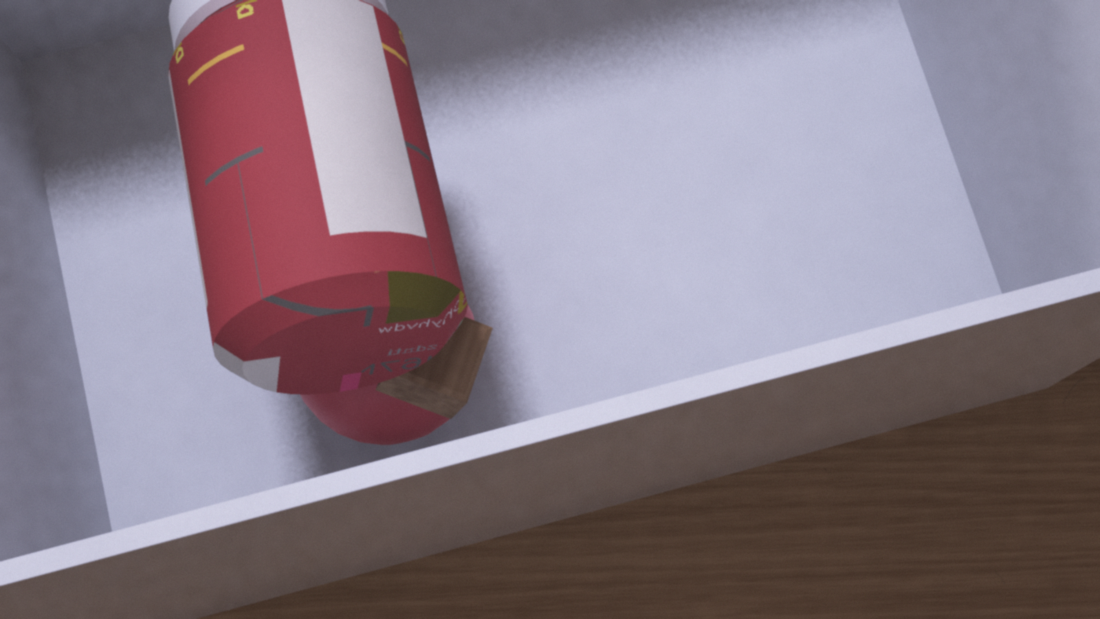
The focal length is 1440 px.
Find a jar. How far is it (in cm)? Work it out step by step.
Location: (311, 192)
Edges: (189, 206), (433, 167)
Size in pixels = sqrt((433 - 189)**2 + (206 - 167)**2) = 247 px
True size ~ 6.0 cm
Distance from the camera = focal length * true size / size in pixels = 1440 * 6.0 / 247 = 35.0 cm
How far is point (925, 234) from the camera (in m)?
0.468
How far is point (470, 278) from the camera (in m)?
0.467
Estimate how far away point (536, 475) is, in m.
0.334
